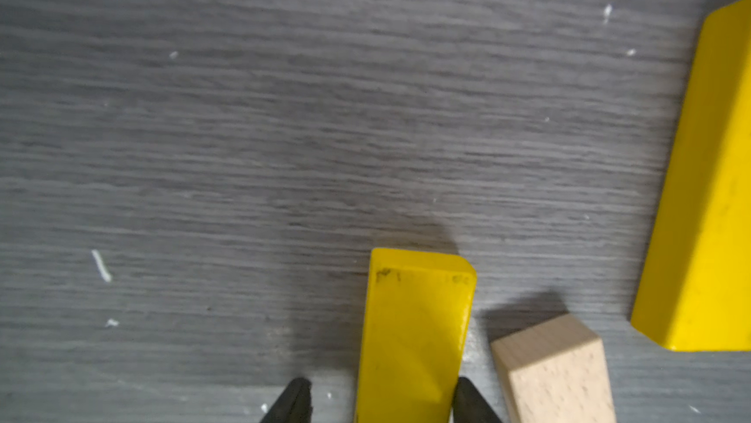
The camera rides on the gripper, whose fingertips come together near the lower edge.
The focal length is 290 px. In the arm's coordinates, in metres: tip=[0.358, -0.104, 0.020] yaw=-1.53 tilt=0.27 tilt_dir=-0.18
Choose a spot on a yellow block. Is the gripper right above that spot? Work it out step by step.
Yellow block: at (410, 365)
Where the gripper would land: (374, 396)
Offset right in the picture ≈ 0.009 m
Offset up in the picture ≈ 0.021 m
Picture right, in the arm's axes = (cos(yaw), sin(yaw)) = (cos(-1.53), sin(-1.53)) = (0.041, -0.999)
Picture up, in the arm's axes = (-sin(yaw), cos(yaw)) = (0.999, 0.041)
Move = offset right × picture right + offset up × picture up = 0.009 × (0.041, -0.999) + 0.021 × (0.999, 0.041) = (0.021, -0.008) m
New position = tip + move = (0.358, -0.104) + (0.021, -0.008) = (0.379, -0.112) m
Distance to move = √(0.021² + (-0.008)²) = 0.022 m
Lined up (within 0.02 m)? 0.022 ≥ 0.02, so no
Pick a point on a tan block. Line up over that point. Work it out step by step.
Tan block: at (559, 409)
Where the gripper would land: (374, 396)
Offset right in the picture ≈ 0.053 m
Offset up in the picture ≈ 0.004 m
Picture right, in the arm's axes = (cos(yaw), sin(yaw)) = (cos(-1.53), sin(-1.53)) = (0.041, -0.999)
Picture up, in the arm's axes = (-sin(yaw), cos(yaw)) = (0.999, 0.041)
Move = offset right × picture right + offset up × picture up = 0.053 × (0.041, -0.999) + 0.004 × (0.999, 0.041) = (0.006, -0.053) m
New position = tip + move = (0.358, -0.104) + (0.006, -0.053) = (0.364, -0.157) m
Distance to move = √(0.006² + (-0.053)²) = 0.053 m
Lined up to begin with (within 0.02 m)? 0.053 ≥ 0.02, so no
